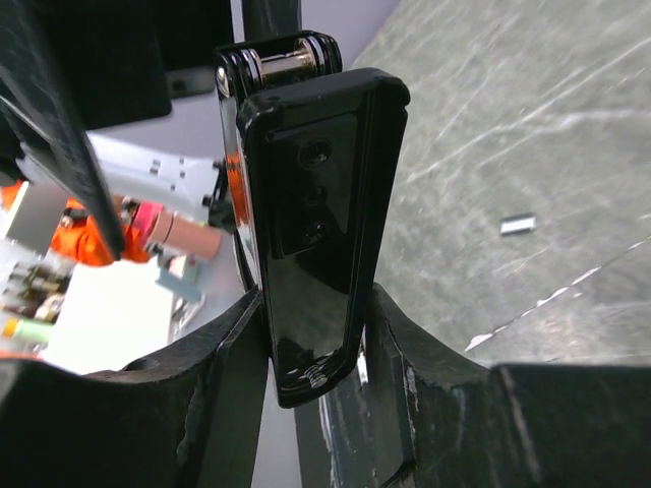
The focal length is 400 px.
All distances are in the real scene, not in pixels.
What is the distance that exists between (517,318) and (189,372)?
0.271 meters

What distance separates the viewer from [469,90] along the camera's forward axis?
406mm

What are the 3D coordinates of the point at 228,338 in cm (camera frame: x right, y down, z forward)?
(-2.4, 2.2, 9.1)

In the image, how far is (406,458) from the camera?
2.56 inches

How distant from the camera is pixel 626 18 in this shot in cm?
29.8

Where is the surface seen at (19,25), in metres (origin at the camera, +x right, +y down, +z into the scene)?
(-0.088, -0.061, 0.111)

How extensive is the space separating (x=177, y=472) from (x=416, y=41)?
0.558 m

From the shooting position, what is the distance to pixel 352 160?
7.9cm

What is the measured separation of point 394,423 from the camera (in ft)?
0.219

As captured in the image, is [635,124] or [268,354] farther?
[635,124]

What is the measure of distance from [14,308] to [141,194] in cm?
239.6

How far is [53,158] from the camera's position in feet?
0.490

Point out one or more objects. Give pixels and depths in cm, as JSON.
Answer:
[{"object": "stapler", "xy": [310, 203], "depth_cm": 8.2}]

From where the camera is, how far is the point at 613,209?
25.9 centimetres

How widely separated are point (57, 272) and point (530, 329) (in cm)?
277.2

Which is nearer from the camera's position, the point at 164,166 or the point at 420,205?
the point at 420,205

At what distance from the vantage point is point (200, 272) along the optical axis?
878 millimetres
